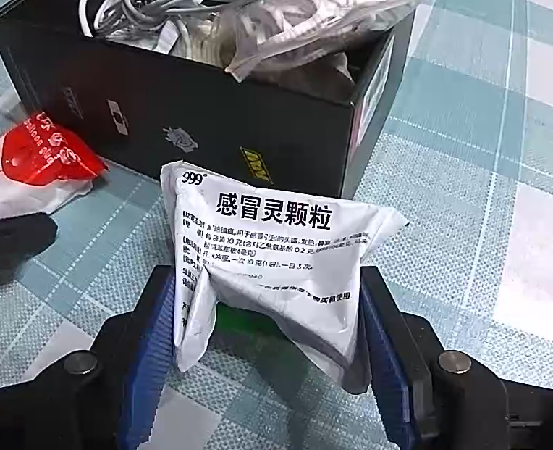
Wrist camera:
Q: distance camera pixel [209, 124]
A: 149 millimetres.
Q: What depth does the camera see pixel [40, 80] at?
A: 177 millimetres.
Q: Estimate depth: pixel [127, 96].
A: 157 millimetres.
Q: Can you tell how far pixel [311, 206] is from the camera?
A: 137 millimetres.
